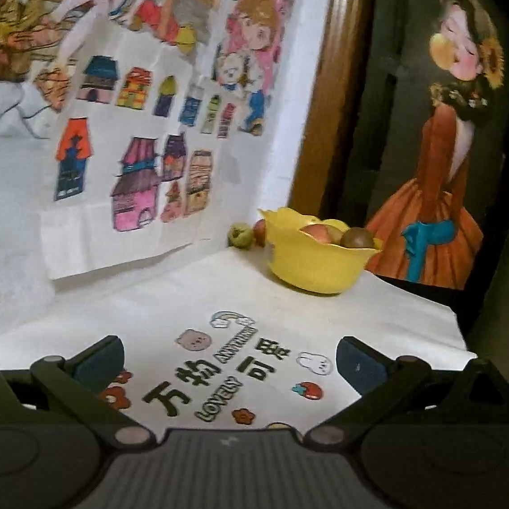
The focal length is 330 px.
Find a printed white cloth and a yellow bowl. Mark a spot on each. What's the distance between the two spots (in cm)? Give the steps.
Printed white cloth: pixel (226, 347), depth: about 34.6 cm
Yellow bowl: pixel (312, 265), depth: about 49.4 cm
Gap in the image plane: about 15.4 cm
Depth gap = 49.4 - 34.6 = 14.8 cm
Distance = sqrt(gap in the image plane^2 + depth gap^2) = sqrt(15.4^2 + 14.8^2) = 21.4 cm
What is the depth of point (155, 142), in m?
0.385
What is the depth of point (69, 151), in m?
0.282
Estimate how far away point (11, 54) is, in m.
0.183
